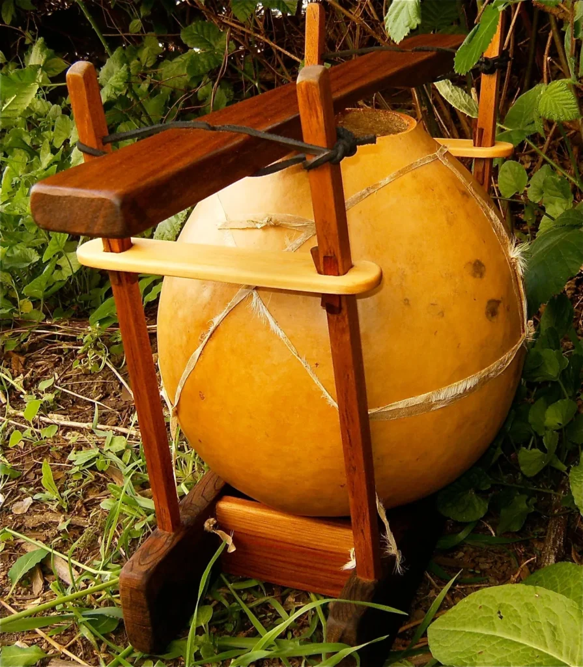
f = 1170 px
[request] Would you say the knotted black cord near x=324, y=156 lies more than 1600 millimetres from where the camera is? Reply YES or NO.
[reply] NO
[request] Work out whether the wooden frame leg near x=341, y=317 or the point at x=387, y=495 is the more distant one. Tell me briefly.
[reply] The point at x=387, y=495, by depth.
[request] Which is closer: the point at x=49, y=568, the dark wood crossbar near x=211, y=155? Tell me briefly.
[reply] The closer one is the dark wood crossbar near x=211, y=155.
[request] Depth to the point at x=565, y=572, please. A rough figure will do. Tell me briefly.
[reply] I'd say 1032 millimetres.
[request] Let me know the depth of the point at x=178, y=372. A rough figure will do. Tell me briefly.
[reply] 1084 millimetres from the camera.
